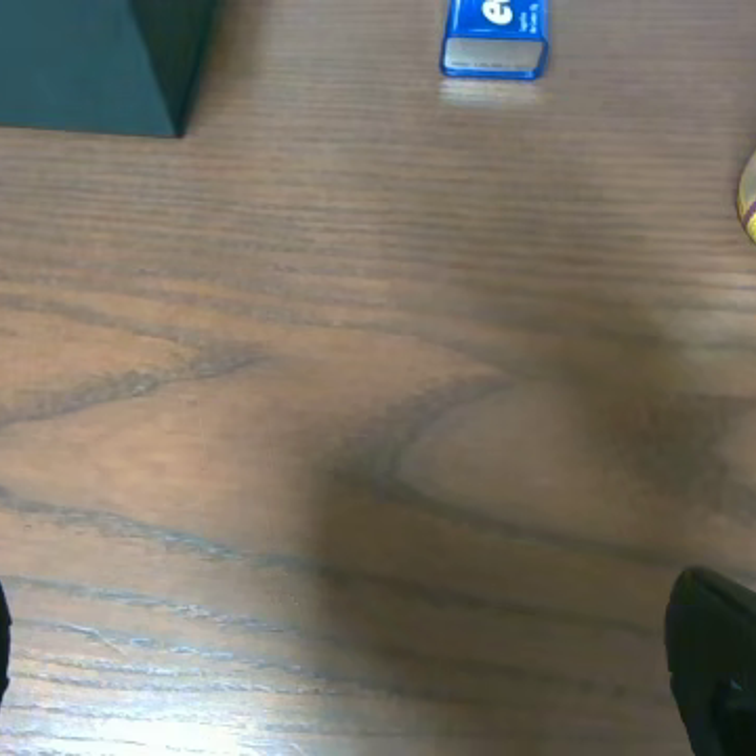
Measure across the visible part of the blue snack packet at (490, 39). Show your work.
True span ≈ 3.7 cm
Edge pixels: (444, 39), (547, 39)
Span in pixels = 547 - 444 = 103 px
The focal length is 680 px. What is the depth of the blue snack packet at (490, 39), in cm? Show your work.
Distance = focal length * true span / span in pixels = 680 * 3.7 / 103 = 24.4 cm
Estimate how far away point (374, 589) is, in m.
0.196
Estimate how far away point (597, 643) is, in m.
0.187
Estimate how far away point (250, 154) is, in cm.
25.8
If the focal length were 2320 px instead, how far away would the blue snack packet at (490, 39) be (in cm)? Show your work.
Distance = focal length * true span / span in pixels = 2320 * 3.7 / 103 = 83.3 cm
